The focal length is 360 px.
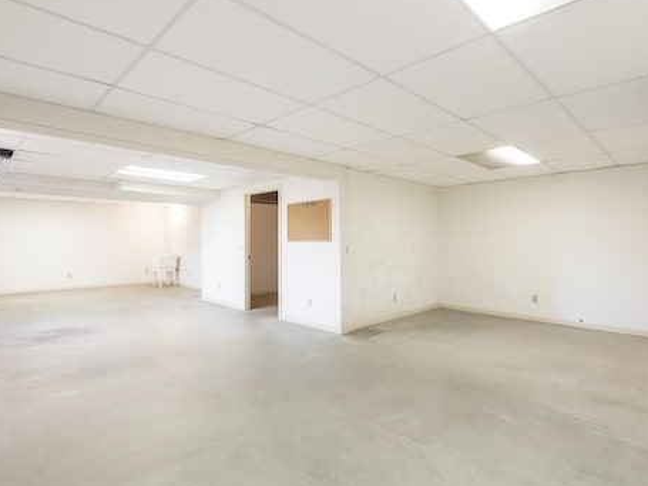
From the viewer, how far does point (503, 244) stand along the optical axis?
6345mm

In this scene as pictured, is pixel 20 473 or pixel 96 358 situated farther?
pixel 96 358

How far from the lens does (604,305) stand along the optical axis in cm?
537

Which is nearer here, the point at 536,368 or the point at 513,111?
the point at 513,111

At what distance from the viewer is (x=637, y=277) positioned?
16.8 feet

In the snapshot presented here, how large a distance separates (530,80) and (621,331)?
4.66m

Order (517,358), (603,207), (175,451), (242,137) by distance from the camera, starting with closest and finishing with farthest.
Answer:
(175,451) → (242,137) → (517,358) → (603,207)

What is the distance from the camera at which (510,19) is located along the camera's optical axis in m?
1.71

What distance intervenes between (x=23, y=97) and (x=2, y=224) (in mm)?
8311

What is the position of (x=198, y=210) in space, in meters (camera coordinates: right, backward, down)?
(-3.44, -9.67, -0.90)

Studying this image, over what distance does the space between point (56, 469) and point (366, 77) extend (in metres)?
2.97

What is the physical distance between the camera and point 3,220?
27.5 feet

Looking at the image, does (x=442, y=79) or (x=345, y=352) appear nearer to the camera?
(x=442, y=79)

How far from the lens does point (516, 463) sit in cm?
220

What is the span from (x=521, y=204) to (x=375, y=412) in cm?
482

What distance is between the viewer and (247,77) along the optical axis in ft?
7.22

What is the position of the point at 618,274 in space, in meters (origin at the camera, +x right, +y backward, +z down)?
(4.16, -5.26, 0.44)

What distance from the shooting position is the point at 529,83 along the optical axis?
2.40 metres

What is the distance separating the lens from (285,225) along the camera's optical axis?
5973mm

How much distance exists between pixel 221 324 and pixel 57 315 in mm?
3064

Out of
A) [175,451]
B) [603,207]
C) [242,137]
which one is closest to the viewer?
[175,451]

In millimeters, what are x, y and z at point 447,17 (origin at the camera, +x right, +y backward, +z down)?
(568, -1674, -1043)

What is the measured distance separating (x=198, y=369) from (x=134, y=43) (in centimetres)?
299
